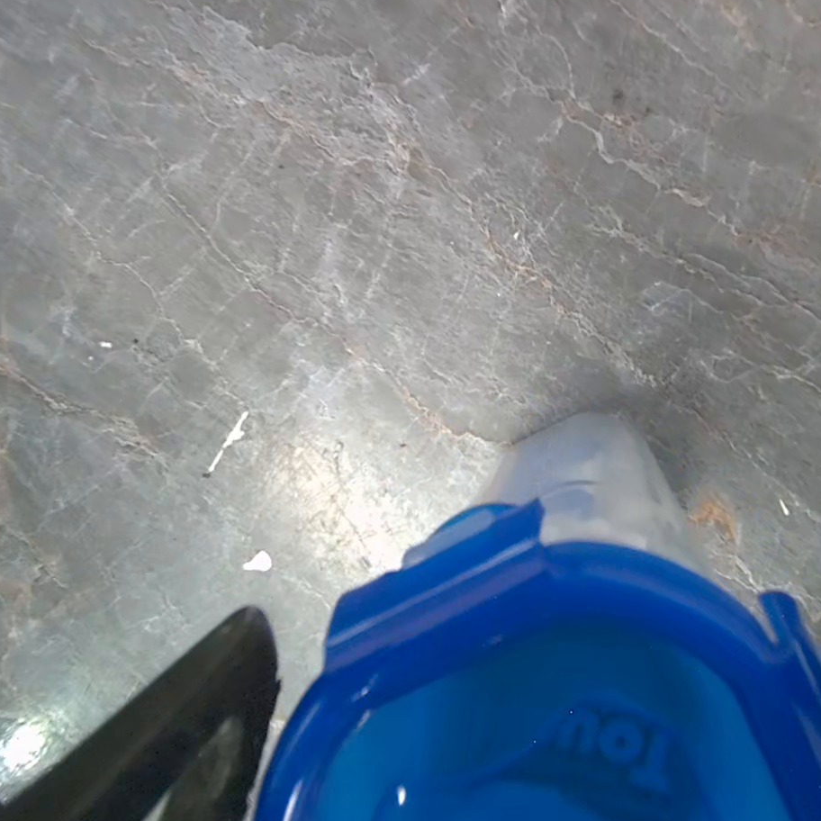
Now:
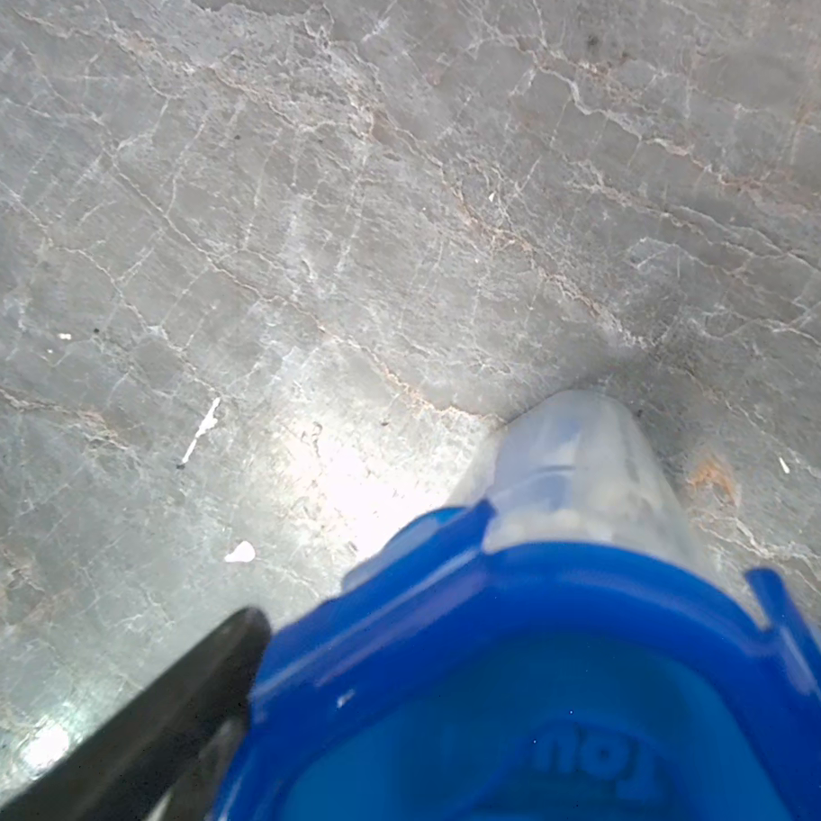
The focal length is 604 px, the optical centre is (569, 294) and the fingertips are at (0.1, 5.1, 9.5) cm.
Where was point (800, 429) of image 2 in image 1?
[801, 473]
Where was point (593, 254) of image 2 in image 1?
[610, 294]
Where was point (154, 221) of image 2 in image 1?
[197, 240]
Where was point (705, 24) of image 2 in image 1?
[724, 85]
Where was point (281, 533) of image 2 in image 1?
[298, 545]
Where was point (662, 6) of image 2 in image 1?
[684, 66]
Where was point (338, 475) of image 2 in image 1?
[357, 492]
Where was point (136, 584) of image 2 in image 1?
[156, 587]
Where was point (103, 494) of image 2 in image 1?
[131, 498]
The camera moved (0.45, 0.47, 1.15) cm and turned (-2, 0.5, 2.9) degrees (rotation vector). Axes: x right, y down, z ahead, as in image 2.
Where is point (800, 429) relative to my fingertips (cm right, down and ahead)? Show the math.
In image 1: (801, 473)
Lens distortion: small
Corrected for the turn = (801, 473) rotated by (2, -0.5, -2.9) degrees = (801, 438)
Disparity in y = 438 − 429 = 9 px, too small to triangulate
Estimated depth ≈ 21.3 cm
Right of the camera ≈ 8.2 cm
Down from the camera ≈ 4.4 cm
Offset = (right, down, depth) − fingertips = (8.2, 4.4, 21.3) − (0.1, 5.1, 9.5) = (8.1, -0.7, 11.8) cm
Between the fingers? no
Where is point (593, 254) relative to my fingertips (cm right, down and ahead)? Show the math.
In image 1: (610, 294)
Lens distortion: small, but non-square pixels can throw off triangulation
Estimated depth ≈ 21.3 cm
Right of the camera = (x − centre x) × depth / focal length = (593 − 569) × 21.3 / 604 = 0.8 cm
Down from the camera = (y − centre y) × depth / focal length = (254 − 294) × 21.3 / 604 = -1.4 cm
Offset = (right, down, depth) − fingertips = (0.8, -1.4, 21.3) − (0.1, 5.1, 9.5) = (0.7, -6.5, 11.8) cm
Between the fingers? no
